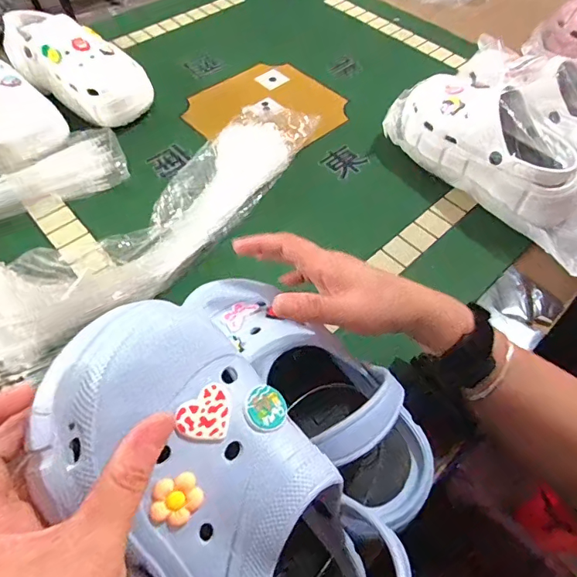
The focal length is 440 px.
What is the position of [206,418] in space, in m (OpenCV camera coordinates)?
(-0.039, 0.064, 0.239)

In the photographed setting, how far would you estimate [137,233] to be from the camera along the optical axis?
0.500 meters

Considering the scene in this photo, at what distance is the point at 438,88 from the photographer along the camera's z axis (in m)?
0.530

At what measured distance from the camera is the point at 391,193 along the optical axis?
60.7 cm

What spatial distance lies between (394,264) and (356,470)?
24.4 centimetres

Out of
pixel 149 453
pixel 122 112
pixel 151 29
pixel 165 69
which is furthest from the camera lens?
pixel 151 29

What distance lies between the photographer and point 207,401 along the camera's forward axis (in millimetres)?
241

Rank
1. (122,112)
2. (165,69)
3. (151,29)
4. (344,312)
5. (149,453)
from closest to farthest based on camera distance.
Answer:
1. (149,453)
2. (344,312)
3. (122,112)
4. (165,69)
5. (151,29)

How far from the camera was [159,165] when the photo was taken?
0.623 m

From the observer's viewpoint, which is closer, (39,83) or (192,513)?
(192,513)

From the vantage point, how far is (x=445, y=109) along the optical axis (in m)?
0.511

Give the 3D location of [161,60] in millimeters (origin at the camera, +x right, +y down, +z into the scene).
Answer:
(-215, -397, 755)

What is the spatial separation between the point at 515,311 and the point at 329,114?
41.0cm

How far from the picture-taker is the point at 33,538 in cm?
20.2

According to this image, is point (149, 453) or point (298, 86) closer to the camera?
point (149, 453)

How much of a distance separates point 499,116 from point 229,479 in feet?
1.501

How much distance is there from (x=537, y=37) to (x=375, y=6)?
33.0 cm

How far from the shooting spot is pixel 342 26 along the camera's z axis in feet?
2.648

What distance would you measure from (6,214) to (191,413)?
19.24 inches

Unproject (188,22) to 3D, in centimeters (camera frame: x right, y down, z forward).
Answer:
(-19.2, -52.4, 84.1)

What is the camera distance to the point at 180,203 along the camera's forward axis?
51.7cm

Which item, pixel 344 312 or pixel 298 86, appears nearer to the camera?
pixel 344 312

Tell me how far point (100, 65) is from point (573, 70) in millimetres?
637
